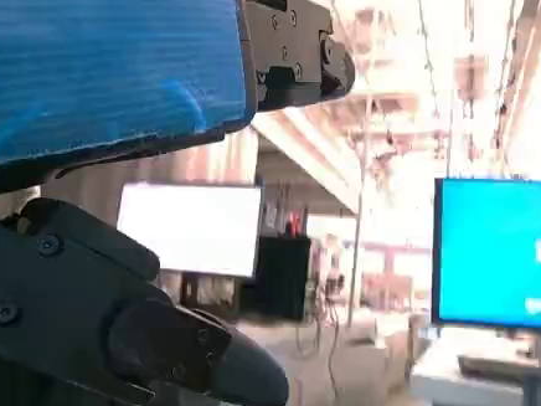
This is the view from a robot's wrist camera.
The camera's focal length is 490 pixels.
Distance from camera to the spot at pixel [272, 301]: does it exceed 2.6 meters?
No.
Point to the blue screen, then give the depth in meters. Answer 'NOT_FOUND' if you can't see it.
[540, 252], 1.23 meters
the spot at pixel [439, 185] further from lens than the spot at pixel [524, 108]
No.
